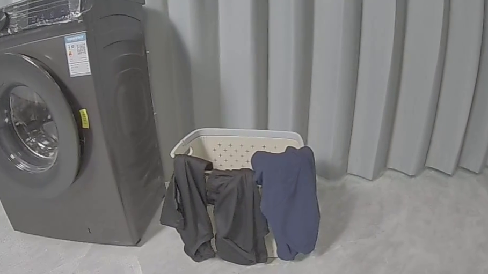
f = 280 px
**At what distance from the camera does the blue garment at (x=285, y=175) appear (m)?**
Roughly 0.722 meters

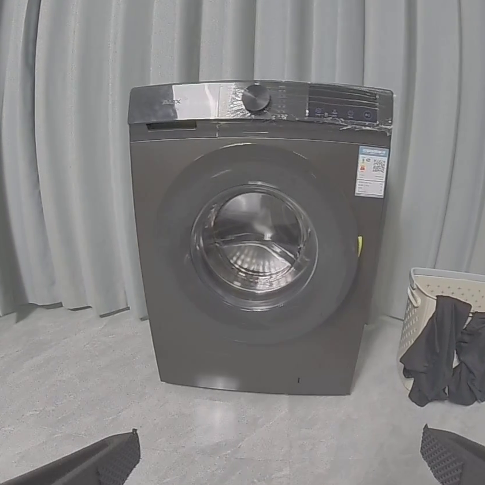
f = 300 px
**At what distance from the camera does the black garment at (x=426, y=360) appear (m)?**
Roughly 0.777 meters

